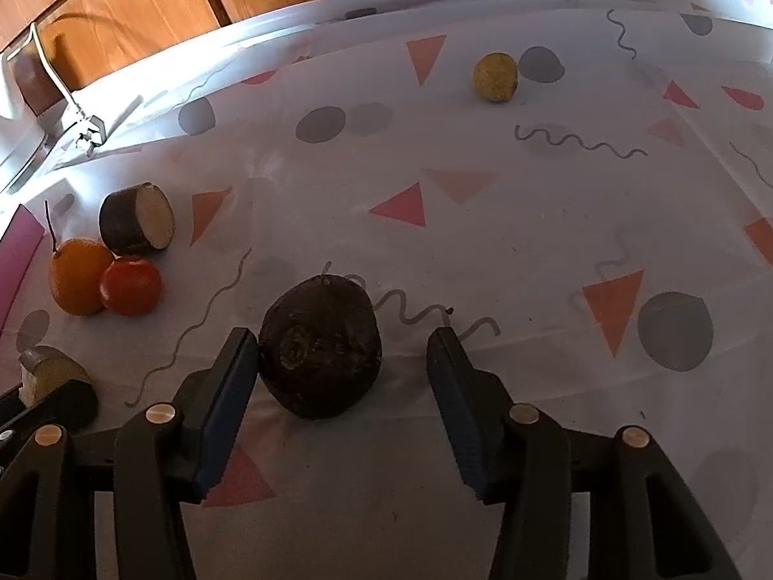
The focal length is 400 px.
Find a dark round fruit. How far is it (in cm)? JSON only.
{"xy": [321, 346], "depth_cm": 10.6}
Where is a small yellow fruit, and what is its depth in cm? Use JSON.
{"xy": [495, 77], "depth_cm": 19.1}
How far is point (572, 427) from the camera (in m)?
0.090
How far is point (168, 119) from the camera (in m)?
0.275
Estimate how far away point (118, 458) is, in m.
0.058
